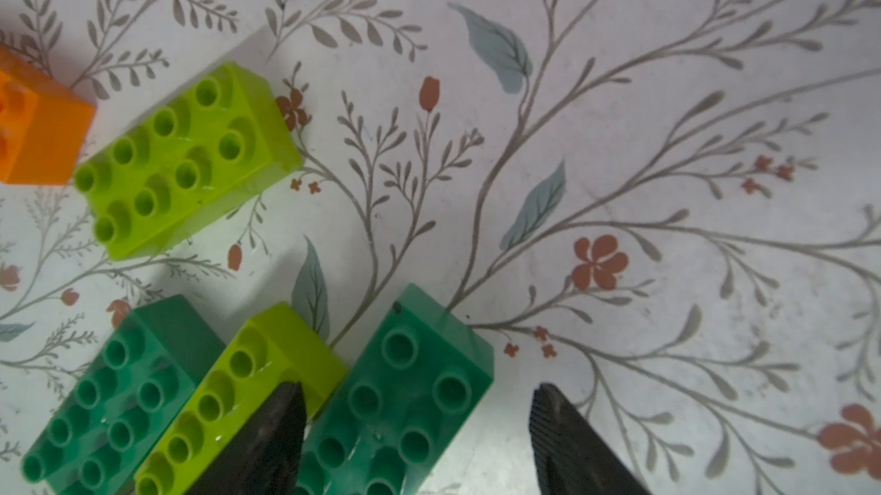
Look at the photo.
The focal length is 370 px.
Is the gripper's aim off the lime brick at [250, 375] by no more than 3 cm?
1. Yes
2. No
2
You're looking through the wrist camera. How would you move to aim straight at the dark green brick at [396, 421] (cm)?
0.6 cm to the left, 0.4 cm down
